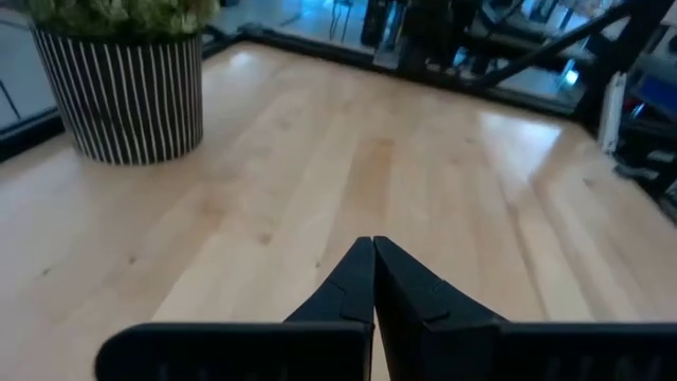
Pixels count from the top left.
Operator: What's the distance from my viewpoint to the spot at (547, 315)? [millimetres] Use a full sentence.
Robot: The spot at (547, 315) appears at a camera distance of 280 millimetres.
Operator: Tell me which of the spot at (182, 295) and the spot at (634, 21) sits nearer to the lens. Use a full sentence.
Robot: Looking at the spot at (182, 295) and the spot at (634, 21), the camera sits closer to the spot at (182, 295).
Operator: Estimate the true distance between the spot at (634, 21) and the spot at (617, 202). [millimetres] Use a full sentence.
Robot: The actual distance between the spot at (634, 21) and the spot at (617, 202) is close to 367 millimetres.
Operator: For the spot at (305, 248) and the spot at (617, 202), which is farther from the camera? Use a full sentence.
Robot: Depth comparison of the spot at (305, 248) and the spot at (617, 202): the farther is the spot at (617, 202).
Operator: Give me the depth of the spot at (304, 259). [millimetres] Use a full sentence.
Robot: The distance from the camera to the spot at (304, 259) is 283 millimetres.
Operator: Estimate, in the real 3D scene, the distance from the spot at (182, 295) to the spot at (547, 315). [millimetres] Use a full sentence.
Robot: The direct distance between the spot at (182, 295) and the spot at (547, 315) works out to 285 millimetres.
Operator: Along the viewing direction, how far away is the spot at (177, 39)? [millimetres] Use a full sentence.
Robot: In camera coordinates, the spot at (177, 39) has a depth of 300 millimetres.
